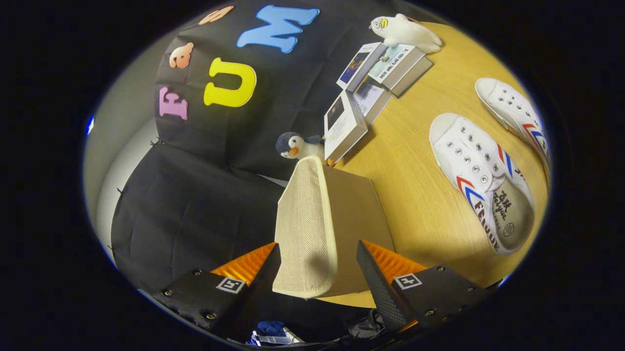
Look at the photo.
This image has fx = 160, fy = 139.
the small penguin plush at x=294, y=145 to the wooden table at x=409, y=165 dist (cm): 38
the storage box at x=359, y=207 to the spot at pixel x=252, y=78 dist (cm): 82
the spot at pixel x=183, y=221 to the spot at pixel x=232, y=75 dist (cm): 97
the spot at pixel x=312, y=139 to the spot at pixel x=274, y=144 dist (cm): 49
the spot at pixel x=368, y=146 to the spot at pixel x=401, y=123 dist (cm): 12
camera-to-small penguin plush at x=294, y=145 distance (cm): 53
camera-to-spot at pixel x=368, y=146 distance (cm): 41
proximity winner the spot at pixel x=183, y=221 vs the wooden table at x=409, y=165: wooden table at x=409, y=165
